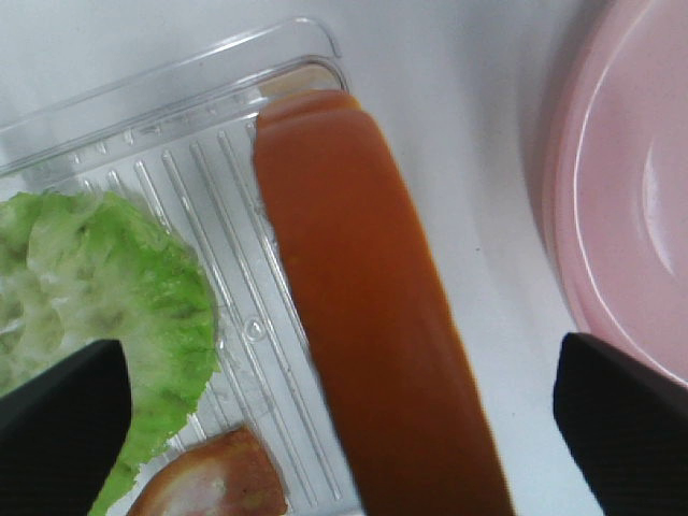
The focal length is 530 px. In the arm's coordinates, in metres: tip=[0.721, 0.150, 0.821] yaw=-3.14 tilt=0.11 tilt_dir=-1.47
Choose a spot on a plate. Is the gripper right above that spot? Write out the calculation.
Plate: pixel (617, 163)
Spot straight below the gripper: (340, 258)
Gap right in the image ≈ 0.097 m
Gap up in the image ≈ 0.041 m
Image right, in the arm's axes = (cos(yaw), sin(yaw)) = (cos(-3.14), sin(-3.14)) = (-1.000, -0.002)
Image up, in the arm's axes = (-sin(yaw), cos(yaw)) = (0.002, -1.000)
Move = gap right × image right + gap up × image up = 0.097 × (-1.000, -0.002) + 0.041 × (0.002, -1.000) = (-0.097, -0.041) m
Target = tip + move = (0.721, 0.150) + (-0.097, -0.041) = (0.624, 0.109) m
Length of the move = √((-0.097)² + (-0.041)²) = 0.105 m
Lined up (within 0.02 m)? 0.105 ≥ 0.02, so no
